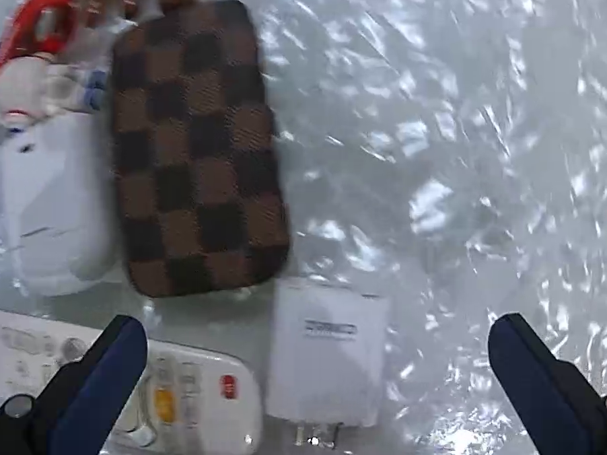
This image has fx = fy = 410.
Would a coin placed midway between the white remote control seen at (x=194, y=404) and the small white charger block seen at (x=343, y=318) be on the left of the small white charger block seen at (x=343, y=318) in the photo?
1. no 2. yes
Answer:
2
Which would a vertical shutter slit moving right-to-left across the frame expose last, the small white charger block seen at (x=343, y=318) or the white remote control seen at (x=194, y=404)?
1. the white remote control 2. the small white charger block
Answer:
1
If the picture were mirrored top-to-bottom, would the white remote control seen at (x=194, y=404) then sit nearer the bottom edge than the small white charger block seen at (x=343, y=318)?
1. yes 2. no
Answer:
2
